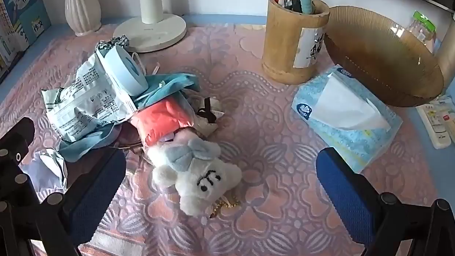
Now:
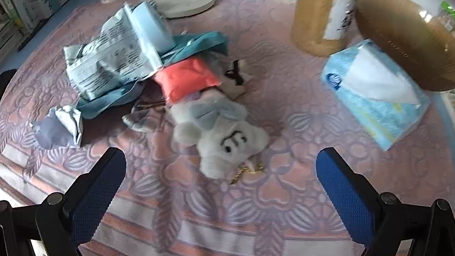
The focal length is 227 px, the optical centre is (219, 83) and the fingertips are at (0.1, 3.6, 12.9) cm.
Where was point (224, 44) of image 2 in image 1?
[195, 84]
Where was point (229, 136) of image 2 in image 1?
[204, 176]
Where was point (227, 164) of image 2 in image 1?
[204, 202]
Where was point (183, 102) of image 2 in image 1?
[159, 145]
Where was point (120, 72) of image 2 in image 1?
[97, 116]
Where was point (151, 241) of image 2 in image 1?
out of view
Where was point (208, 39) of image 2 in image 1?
[178, 83]
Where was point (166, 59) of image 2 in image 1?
[140, 103]
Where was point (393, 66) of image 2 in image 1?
[362, 92]
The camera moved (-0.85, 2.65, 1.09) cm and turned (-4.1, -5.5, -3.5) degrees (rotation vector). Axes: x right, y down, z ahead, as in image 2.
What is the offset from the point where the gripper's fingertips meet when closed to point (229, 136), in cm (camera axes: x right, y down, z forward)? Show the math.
Match in image 1: (204, 176)
Lens distortion: too large to triangulate
Depth by eye: about 20.2 cm
Right of the camera = (x - centre x) * depth / focal length = (229 - 219) * 20.2 / 227 = 0.9 cm
Down from the camera = (y - centre y) * depth / focal length = (136 - 83) * 20.2 / 227 = 4.7 cm
From the fingertips = (right, down, depth) - fingertips = (0.9, 4.7, 20.2) - (0.1, 3.6, 12.9) = (0.8, 1.1, 7.3) cm
If I closed now, would that point be between the fingertips? no
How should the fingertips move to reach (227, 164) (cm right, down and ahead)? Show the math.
Match in image 1: (204, 202)
Lens distortion: too large to triangulate
Depth by eye: about 19.0 cm
Right of the camera: about 0.7 cm
Down from the camera: about 7.1 cm
From the fingertips = (right, down, depth) - fingertips = (0.7, 7.1, 19.0) - (0.1, 3.6, 12.9) = (0.6, 3.5, 6.1) cm
If I closed now, would that point be between the fingertips? no
